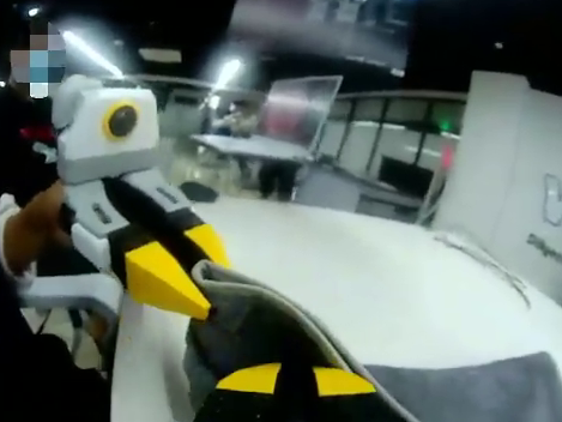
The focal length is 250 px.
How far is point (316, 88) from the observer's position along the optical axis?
2.214 feet

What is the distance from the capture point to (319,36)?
0.618 m

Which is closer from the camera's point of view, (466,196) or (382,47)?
(382,47)

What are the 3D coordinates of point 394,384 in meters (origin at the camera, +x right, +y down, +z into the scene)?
(0.092, 0.135, 0.153)

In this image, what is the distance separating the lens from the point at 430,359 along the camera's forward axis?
0.199 meters

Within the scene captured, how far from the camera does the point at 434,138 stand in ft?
11.254

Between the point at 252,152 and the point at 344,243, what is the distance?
0.287 metres

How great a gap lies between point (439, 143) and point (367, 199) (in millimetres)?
2166

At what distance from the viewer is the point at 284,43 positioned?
668 mm

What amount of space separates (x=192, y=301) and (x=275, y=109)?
0.811 meters

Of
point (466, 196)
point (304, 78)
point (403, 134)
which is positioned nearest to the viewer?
point (304, 78)

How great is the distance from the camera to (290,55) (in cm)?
67.7

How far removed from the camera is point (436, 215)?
265.7cm

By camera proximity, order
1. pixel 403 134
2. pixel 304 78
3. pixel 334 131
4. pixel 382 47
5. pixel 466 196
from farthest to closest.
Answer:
1. pixel 334 131
2. pixel 403 134
3. pixel 466 196
4. pixel 304 78
5. pixel 382 47

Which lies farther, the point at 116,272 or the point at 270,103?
the point at 270,103

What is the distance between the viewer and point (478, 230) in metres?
2.195

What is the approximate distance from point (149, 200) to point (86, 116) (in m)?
0.070

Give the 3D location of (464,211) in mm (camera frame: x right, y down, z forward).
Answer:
(2078, -75, 2358)

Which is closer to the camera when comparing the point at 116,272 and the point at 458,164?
the point at 116,272

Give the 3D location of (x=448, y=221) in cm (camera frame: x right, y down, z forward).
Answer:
(196.1, 5.0, 252.1)

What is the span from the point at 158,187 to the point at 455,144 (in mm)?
3292

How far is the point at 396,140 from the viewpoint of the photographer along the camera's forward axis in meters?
4.083

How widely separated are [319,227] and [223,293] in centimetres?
46.4
